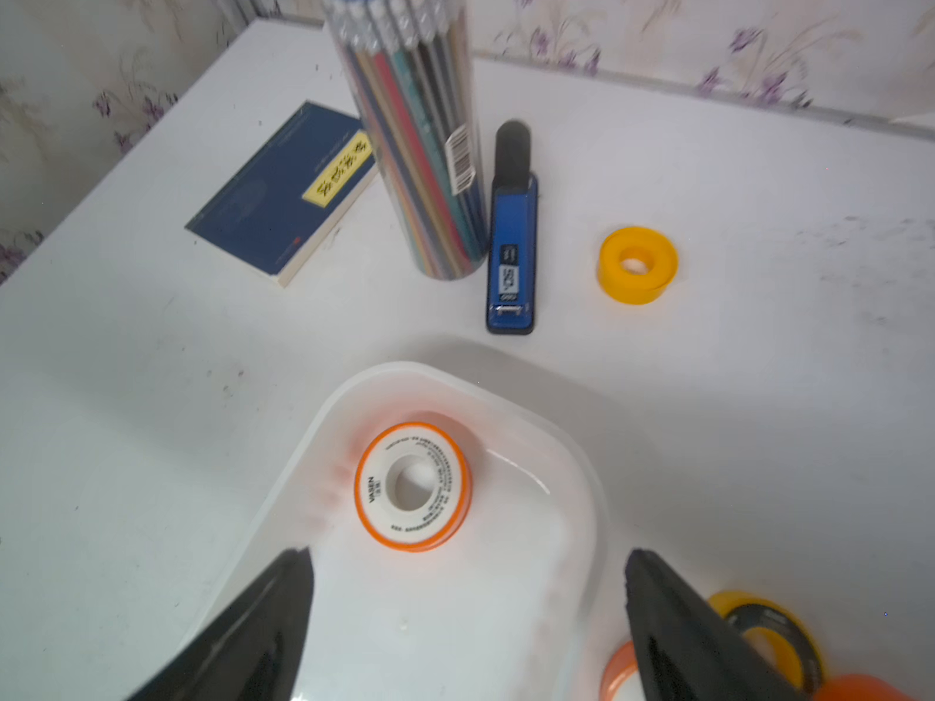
The dark blue book at pixel (273, 212) and the small yellow roll at pixel (641, 244): distance? Answer in a sentence.
Taking depth into account, the dark blue book at pixel (273, 212) and the small yellow roll at pixel (641, 244) are 33cm apart.

Can I get the width of the small yellow roll at pixel (641, 244)? Answer in a sentence.
A gripper closing on the small yellow roll at pixel (641, 244) needs an opening of about 6cm.

